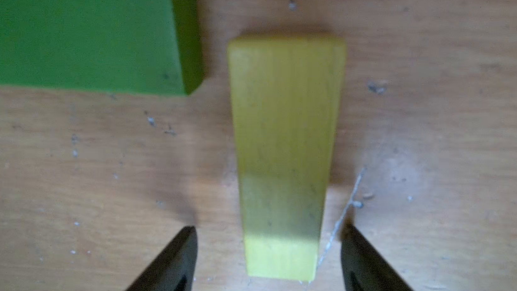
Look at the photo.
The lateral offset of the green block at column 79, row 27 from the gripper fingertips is 45 millimetres to the left.
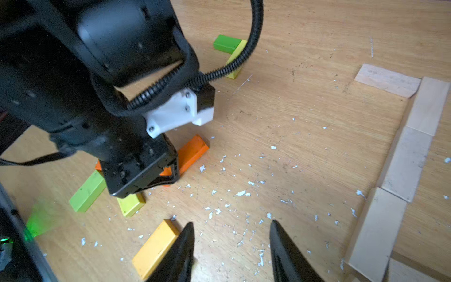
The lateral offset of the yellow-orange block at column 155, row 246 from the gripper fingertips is 96 millimetres to the left.
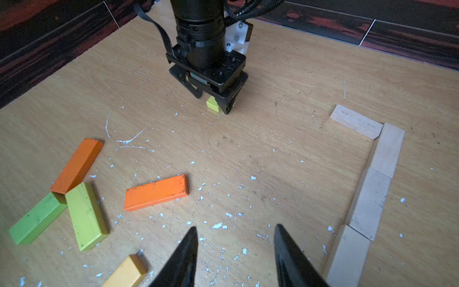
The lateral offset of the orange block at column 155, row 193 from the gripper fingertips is 113 millimetres to the left.
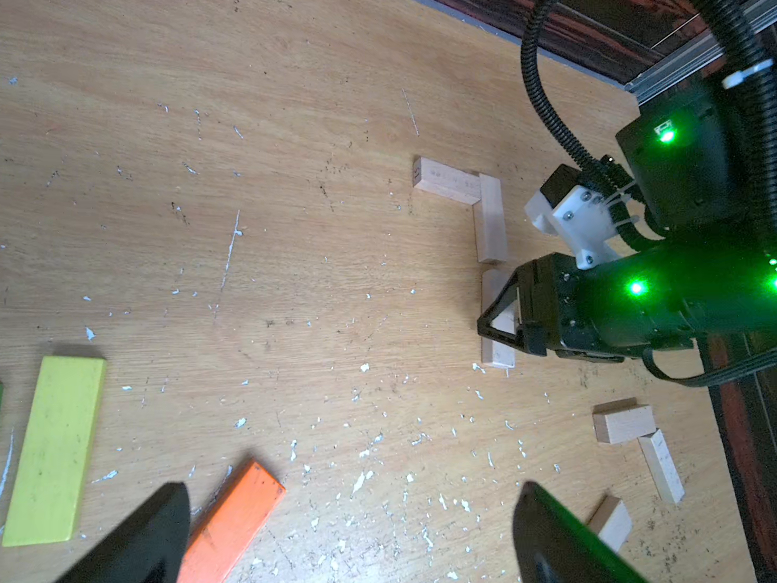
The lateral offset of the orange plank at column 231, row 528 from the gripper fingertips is 69 millimetres to the left.
